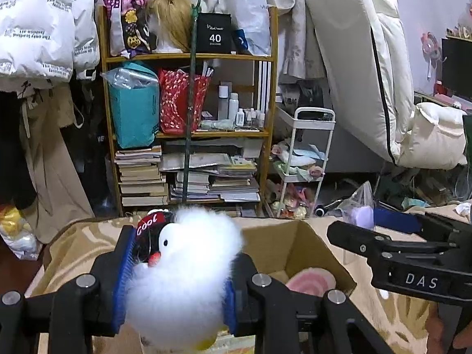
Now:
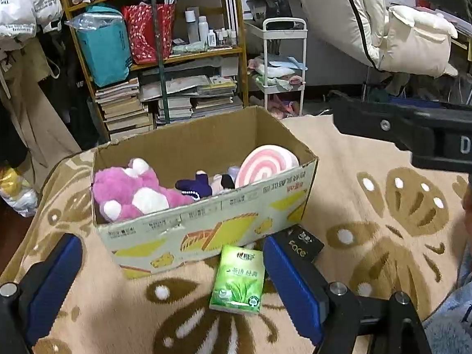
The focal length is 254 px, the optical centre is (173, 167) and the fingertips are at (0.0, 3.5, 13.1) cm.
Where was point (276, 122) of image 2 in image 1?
[318, 239]
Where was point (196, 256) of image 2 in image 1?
out of view
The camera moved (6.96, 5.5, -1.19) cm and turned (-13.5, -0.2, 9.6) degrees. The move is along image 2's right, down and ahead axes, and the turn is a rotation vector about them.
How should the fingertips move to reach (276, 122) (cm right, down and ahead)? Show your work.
Match in image 1: (318, 239)
Lens distortion: too large to triangulate
Depth ≈ 31.5 cm
Right of the camera ≈ 13.7 cm
Down from the camera ≈ -6.0 cm
Offset = (right, down, depth) - fingertips = (13.7, -6.0, 31.5) - (0.0, 3.5, 13.1) = (13.7, -9.5, 18.4) cm
Is that point where the fingertips would close? no
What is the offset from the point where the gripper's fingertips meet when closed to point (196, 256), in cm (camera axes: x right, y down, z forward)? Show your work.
Match in image 1: out of view, so can't triangulate
Depth ≈ 28.8 cm
Right of the camera ≈ 2.8 cm
Down from the camera ≈ 10.6 cm
Offset = (right, down, depth) - fingertips = (2.8, 10.6, 28.8) - (0.0, 3.5, 13.1) = (2.8, 7.1, 15.7) cm
Is that point where the fingertips would close? no
